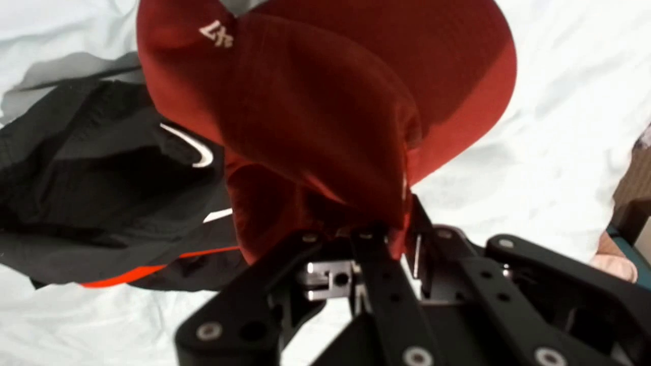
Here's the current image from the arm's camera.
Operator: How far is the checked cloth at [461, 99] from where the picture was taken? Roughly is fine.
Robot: This photo doesn't show any checked cloth.
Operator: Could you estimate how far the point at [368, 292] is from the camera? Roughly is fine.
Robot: I'd say 9 cm.
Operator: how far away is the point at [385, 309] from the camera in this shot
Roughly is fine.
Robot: The camera is 8 cm from the point at [385, 309].
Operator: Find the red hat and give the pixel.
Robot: [330, 101]
